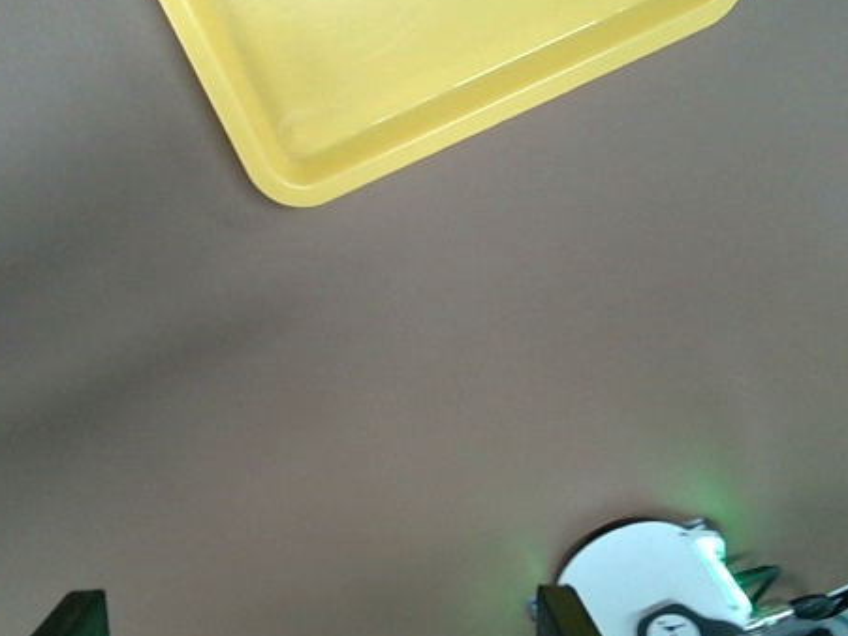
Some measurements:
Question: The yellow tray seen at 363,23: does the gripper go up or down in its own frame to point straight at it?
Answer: up

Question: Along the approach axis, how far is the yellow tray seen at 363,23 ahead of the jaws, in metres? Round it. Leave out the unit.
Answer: 0.30

